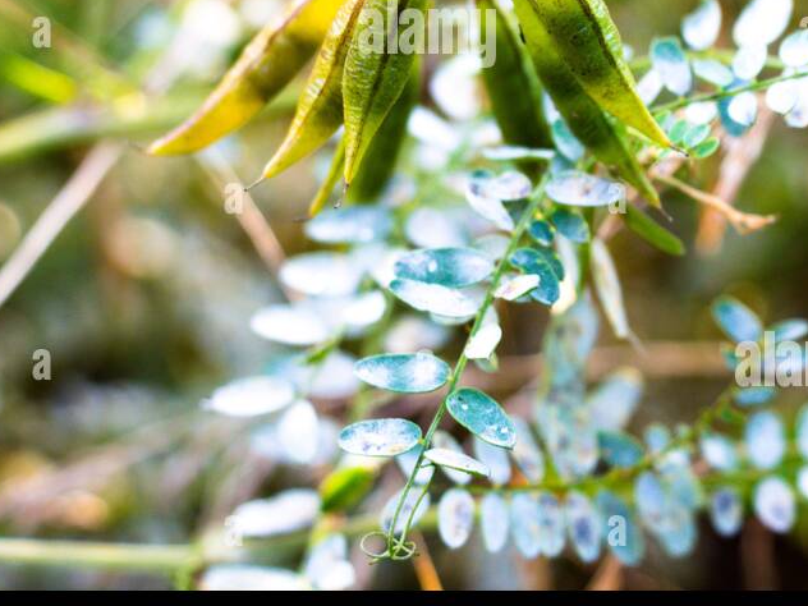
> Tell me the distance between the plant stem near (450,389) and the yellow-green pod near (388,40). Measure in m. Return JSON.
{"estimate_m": 0.036}
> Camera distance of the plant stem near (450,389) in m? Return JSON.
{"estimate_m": 0.177}
